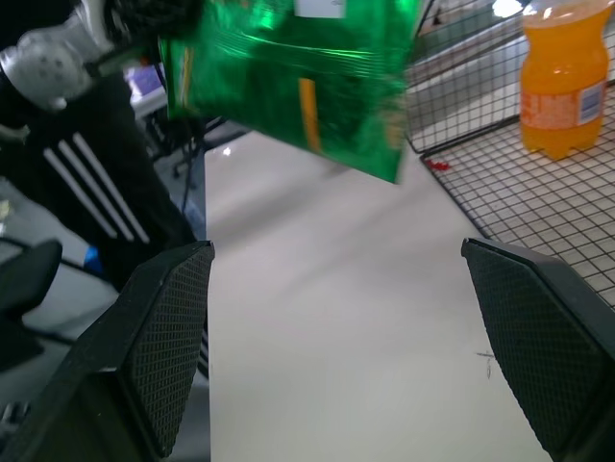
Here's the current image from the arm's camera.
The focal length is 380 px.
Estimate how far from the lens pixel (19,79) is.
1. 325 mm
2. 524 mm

1.

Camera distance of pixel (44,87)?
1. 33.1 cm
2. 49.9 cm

1.

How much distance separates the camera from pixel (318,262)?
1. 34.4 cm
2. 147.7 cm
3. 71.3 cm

1.

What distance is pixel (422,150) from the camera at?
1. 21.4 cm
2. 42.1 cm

2.

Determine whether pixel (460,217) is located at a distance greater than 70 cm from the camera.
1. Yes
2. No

2.

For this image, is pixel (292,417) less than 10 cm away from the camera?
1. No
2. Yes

1.

